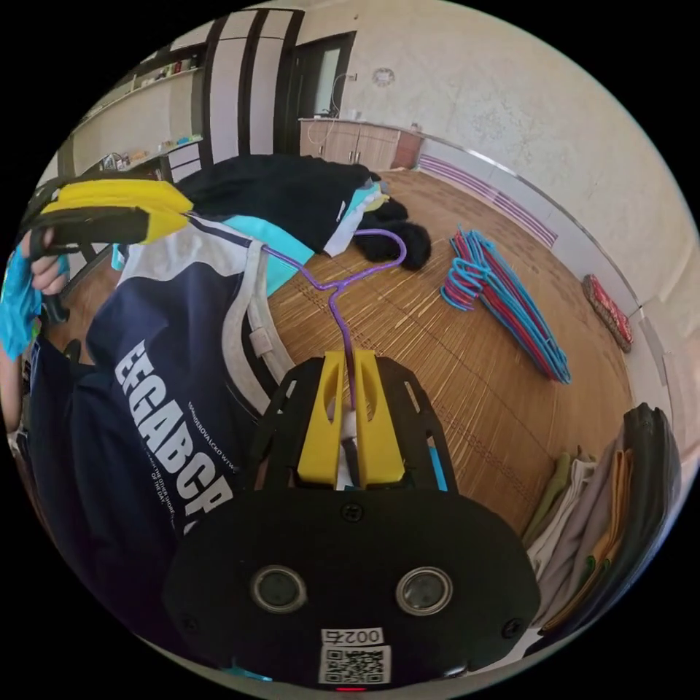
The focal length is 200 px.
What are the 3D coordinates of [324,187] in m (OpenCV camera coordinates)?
(-0.069, -0.394, 0.395)

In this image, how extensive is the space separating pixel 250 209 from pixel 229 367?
1.148 feet

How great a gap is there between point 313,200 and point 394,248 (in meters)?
0.216

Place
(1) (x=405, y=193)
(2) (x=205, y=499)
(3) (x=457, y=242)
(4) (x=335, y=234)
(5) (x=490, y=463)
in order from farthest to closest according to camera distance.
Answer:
(1) (x=405, y=193), (3) (x=457, y=242), (4) (x=335, y=234), (5) (x=490, y=463), (2) (x=205, y=499)

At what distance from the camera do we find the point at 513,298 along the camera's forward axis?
370 millimetres

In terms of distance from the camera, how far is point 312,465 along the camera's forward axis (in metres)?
0.060

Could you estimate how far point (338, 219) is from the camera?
400 millimetres

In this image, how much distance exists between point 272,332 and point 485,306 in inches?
20.07

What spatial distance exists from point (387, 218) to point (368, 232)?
0.124 meters

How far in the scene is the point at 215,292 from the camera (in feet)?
0.823

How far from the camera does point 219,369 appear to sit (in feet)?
0.692

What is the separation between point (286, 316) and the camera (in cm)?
33.0

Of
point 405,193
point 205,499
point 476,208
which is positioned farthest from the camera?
point 476,208

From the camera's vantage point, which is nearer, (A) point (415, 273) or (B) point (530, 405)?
(B) point (530, 405)

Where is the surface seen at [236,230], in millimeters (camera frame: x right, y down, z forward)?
(-212, -221, 298)

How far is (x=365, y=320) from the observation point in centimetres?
35.5

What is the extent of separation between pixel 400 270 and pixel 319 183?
0.998 feet

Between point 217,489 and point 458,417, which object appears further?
point 458,417

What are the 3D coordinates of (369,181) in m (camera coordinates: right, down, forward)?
(0.045, -0.458, 0.437)

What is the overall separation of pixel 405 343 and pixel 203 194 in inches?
25.67

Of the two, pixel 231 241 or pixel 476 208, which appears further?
pixel 476 208

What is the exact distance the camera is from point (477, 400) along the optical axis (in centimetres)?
31.4

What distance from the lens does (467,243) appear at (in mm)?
478
